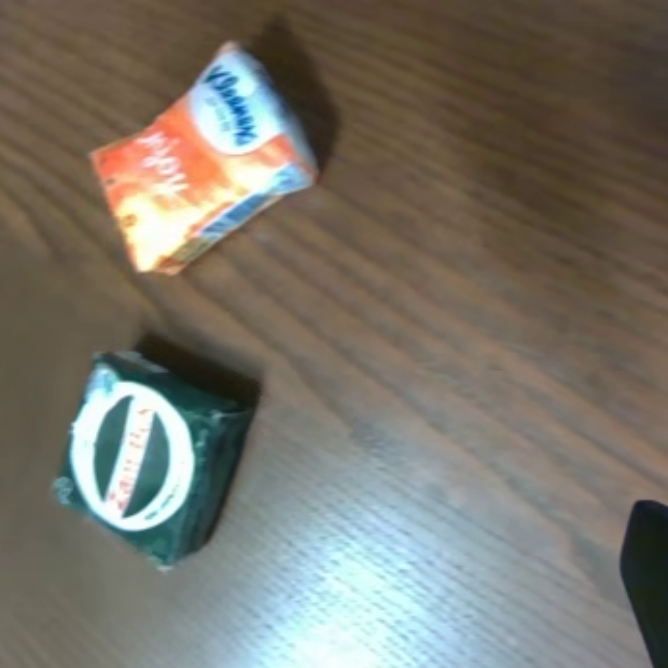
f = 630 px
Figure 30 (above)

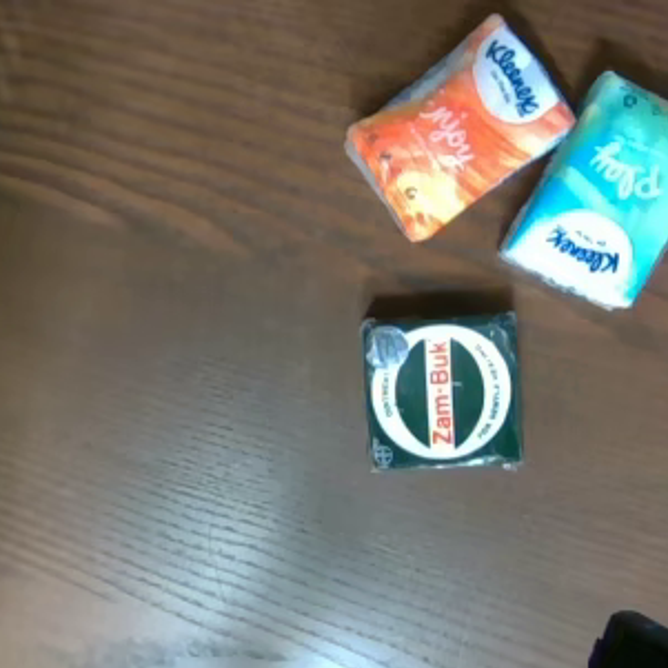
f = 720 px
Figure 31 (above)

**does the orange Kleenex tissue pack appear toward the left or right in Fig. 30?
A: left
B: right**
A: left

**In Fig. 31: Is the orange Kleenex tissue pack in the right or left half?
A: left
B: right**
B: right

